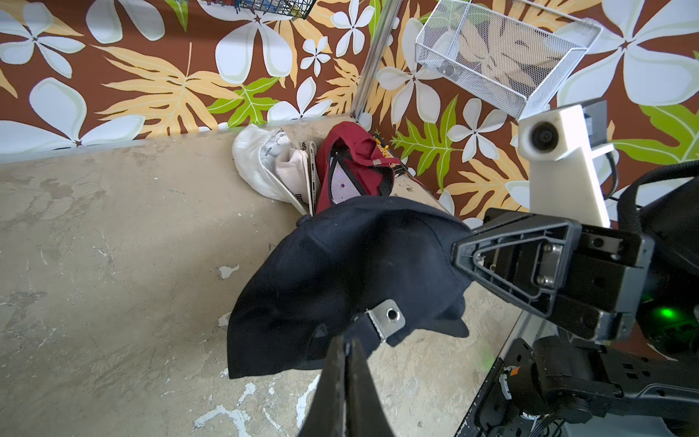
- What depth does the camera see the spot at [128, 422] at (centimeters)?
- 26.4 cm or so.
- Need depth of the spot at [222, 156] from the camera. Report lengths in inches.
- The depth is 21.3 in.
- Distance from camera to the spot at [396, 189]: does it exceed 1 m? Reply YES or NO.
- NO
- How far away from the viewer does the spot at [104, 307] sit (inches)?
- It's about 12.5 in away.
